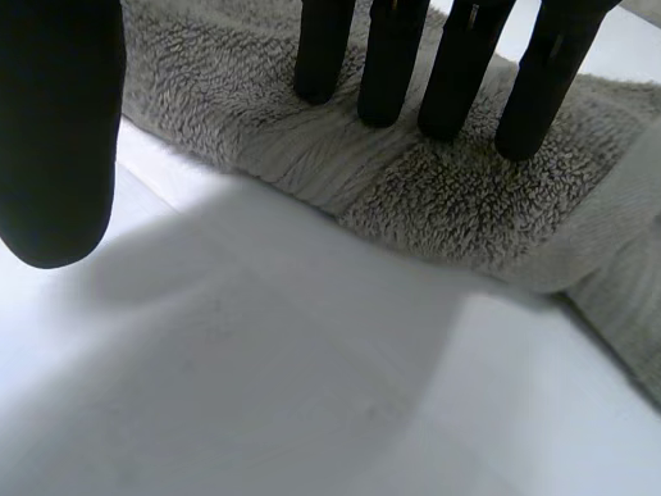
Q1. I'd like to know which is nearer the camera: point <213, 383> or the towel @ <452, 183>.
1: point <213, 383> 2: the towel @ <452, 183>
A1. 1

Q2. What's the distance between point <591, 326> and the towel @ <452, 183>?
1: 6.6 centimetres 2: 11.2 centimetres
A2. 1

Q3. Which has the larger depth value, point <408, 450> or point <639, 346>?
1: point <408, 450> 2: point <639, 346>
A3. 2

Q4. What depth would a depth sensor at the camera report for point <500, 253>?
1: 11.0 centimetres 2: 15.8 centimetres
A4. 2

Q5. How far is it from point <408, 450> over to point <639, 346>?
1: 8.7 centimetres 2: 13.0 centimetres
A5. 1

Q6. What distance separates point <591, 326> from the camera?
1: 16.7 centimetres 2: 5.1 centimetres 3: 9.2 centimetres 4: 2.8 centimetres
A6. 1

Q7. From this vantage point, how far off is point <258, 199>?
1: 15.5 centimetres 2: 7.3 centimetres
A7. 1

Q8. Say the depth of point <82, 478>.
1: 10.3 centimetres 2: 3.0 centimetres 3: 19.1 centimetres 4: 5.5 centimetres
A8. 1

